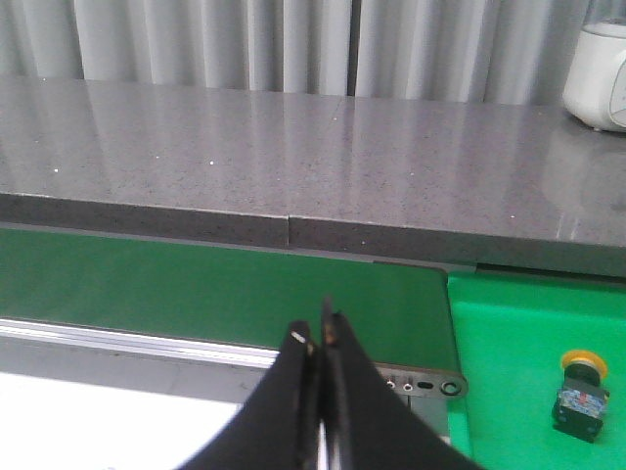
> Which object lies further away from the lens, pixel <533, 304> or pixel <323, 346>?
Pixel <533, 304> is farther.
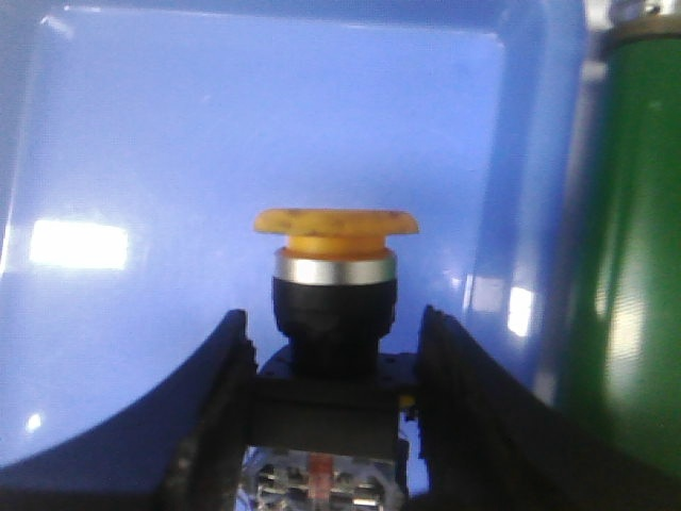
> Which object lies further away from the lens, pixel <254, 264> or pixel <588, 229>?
Pixel <254, 264> is farther.
